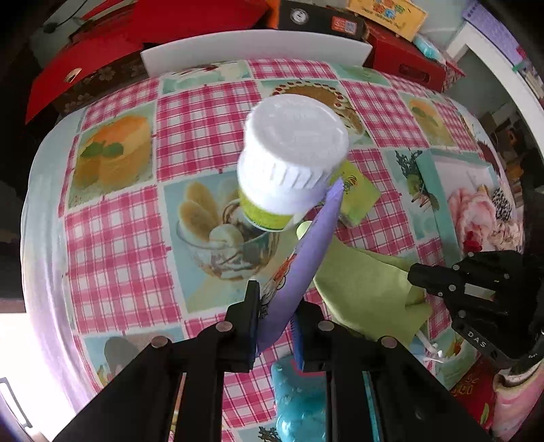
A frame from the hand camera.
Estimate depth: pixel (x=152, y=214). Somewhere near 16.0cm.
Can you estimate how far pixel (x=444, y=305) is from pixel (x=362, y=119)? Approximately 25.1cm.
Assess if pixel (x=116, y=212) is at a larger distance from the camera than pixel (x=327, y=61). No
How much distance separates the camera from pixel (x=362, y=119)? It's about 21.4cm away.
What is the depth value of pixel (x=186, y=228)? I'd say 16.3cm.
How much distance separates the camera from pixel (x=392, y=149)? It's roughly 21.0cm from the lens.
